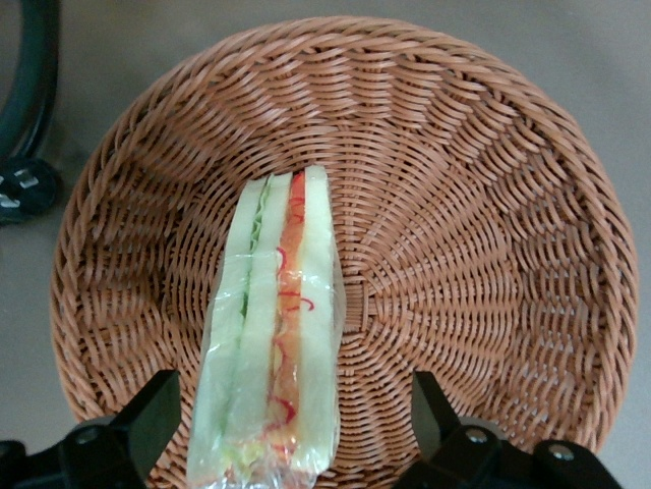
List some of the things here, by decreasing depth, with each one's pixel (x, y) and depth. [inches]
- brown wicker basket: [484, 246], 9.1 in
- wrapped sandwich: [265, 414], 5.2 in

